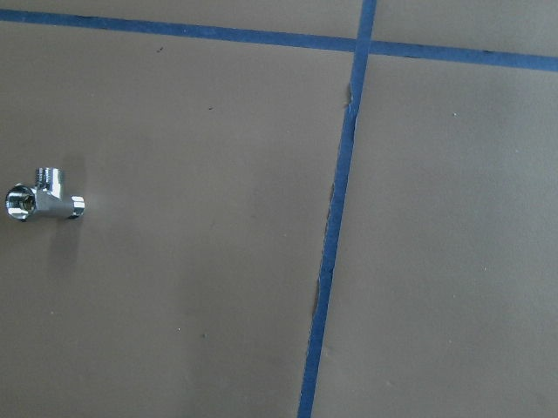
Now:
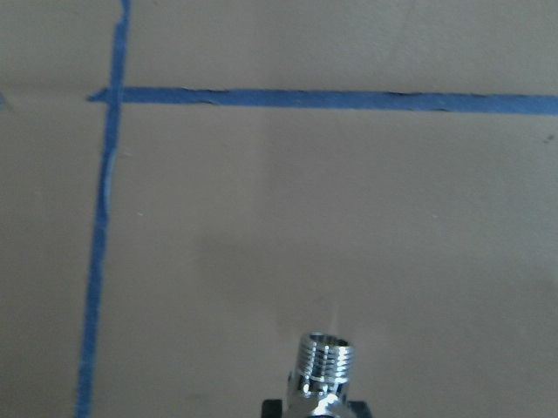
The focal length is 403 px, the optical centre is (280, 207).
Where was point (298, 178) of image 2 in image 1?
[18, 68]
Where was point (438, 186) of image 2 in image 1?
[96, 77]
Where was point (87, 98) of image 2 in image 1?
out of view
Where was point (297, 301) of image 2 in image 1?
[11, 146]
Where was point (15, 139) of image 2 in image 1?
out of view
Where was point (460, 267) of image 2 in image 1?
[103, 127]
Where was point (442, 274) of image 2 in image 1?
[92, 131]
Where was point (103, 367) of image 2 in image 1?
out of view
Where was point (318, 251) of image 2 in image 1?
[25, 115]
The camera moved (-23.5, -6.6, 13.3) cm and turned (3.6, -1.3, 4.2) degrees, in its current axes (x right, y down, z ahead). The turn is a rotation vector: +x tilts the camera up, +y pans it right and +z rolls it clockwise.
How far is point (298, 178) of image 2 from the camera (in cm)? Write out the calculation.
In image 1: (18, 68)
Lens distortion: small
Corrected for the turn = (18, 68) rotated by (-3.6, 1.3, -4.2) degrees = (27, 116)
Shift in x = 27 − 298 = -271 px
Pixels from centre = 27 − 280 = -253 px
Depth = (focal length × move right − pixels from centre × move ahead) / shift = (403 × (-23.5) − (-253) × 13.3) / (-271) = (-9470.5 − (-3364.9)) / (-271) = -6105.6 / (-271) = 22.5 cm
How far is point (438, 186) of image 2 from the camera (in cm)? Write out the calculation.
In image 1: (96, 77)
Lens distortion: small
Corrected for the turn = (96, 77) rotated by (-3.6, 1.3, -4.2) degrees = (102, 119)
Shift in x = 102 − 438 = -336 px
Pixels from centre = 102 − 280 = -178 px
Depth = (focal length × move right − pixels from centre × move ahead) / shift = (403 × (-23.5) − (-178) × 13.3) / (-336) = (-9470.5 − (-2367.4)) / (-336) = -7103.1 / (-336) = 21.1 cm
